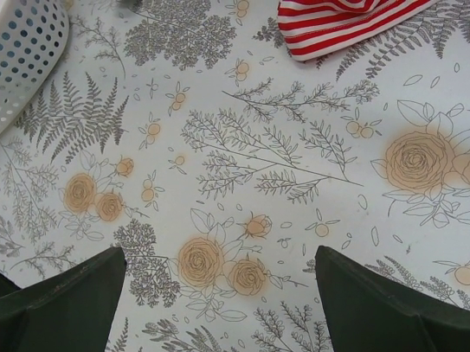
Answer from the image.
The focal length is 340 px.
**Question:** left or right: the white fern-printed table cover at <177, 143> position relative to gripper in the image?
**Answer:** left

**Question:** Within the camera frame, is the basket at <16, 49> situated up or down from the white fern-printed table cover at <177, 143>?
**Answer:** up

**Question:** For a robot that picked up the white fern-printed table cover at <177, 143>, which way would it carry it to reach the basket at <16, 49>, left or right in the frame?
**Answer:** left

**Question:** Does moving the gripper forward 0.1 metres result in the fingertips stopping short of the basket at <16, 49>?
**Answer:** yes

